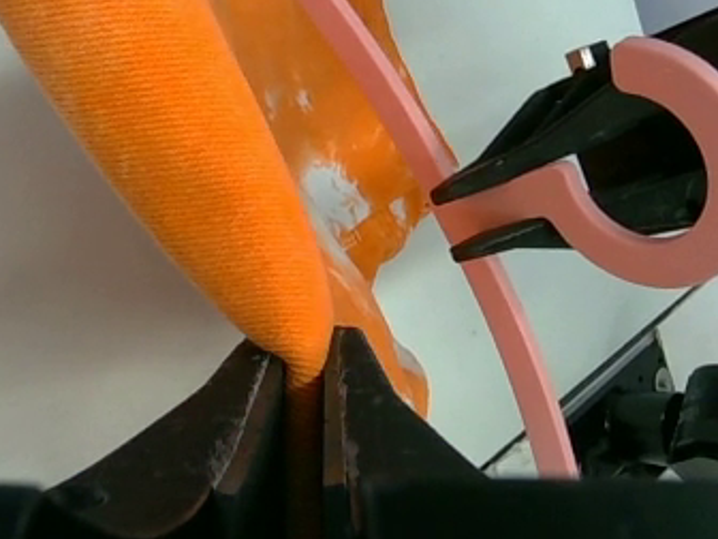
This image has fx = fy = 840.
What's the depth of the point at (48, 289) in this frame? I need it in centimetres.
About 42.7 centimeters.
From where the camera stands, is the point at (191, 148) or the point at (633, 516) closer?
The point at (633, 516) is nearer the lens.
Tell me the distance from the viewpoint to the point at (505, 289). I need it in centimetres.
The camera is 31.7 centimeters from the point at (505, 289).
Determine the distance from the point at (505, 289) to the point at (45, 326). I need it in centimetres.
That's roughly 24.2 centimeters.
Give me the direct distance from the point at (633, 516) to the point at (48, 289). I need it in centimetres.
42.9 centimeters
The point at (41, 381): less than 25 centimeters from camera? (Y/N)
N
